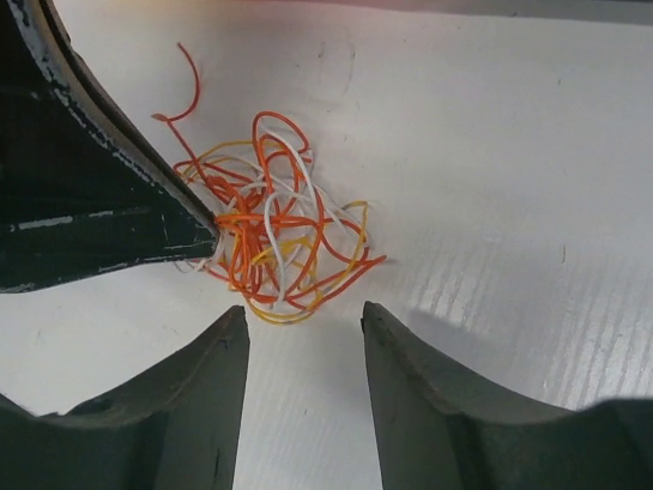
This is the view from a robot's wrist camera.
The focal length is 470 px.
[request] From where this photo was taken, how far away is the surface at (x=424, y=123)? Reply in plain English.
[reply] The distance between the camera and the surface at (x=424, y=123) comes out to 209mm.
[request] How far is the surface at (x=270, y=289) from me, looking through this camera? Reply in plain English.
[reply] Relative to the camera, the surface at (x=270, y=289) sits at a depth of 217mm.
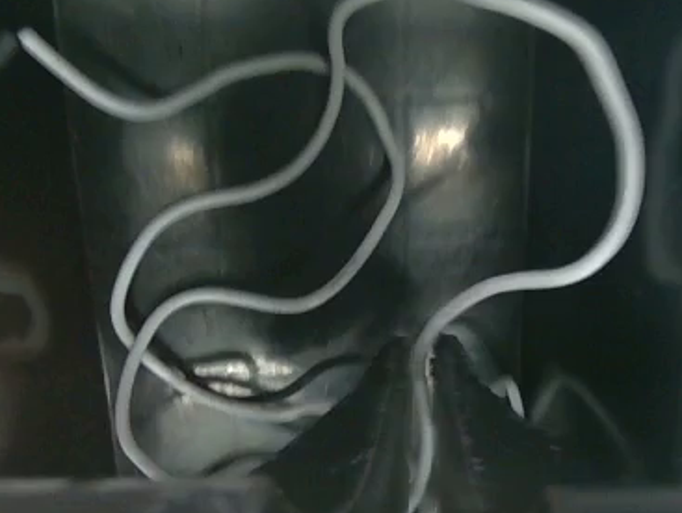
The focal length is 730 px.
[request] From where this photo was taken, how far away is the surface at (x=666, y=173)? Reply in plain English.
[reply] The distance between the camera and the surface at (x=666, y=173) comes out to 102mm.
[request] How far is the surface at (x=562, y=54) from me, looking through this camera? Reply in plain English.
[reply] Relative to the camera, the surface at (x=562, y=54) sits at a depth of 131mm.
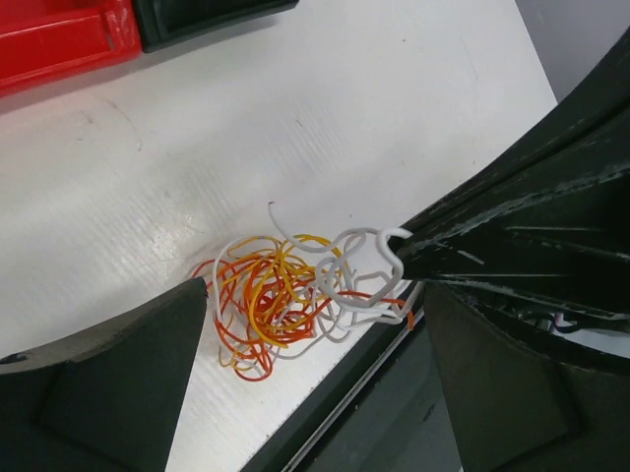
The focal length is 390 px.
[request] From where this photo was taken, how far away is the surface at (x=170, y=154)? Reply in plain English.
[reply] The distance between the camera and the surface at (x=170, y=154) comes out to 246mm.
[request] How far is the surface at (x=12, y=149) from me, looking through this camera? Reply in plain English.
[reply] Relative to the camera, the surface at (x=12, y=149) sits at a depth of 203mm.
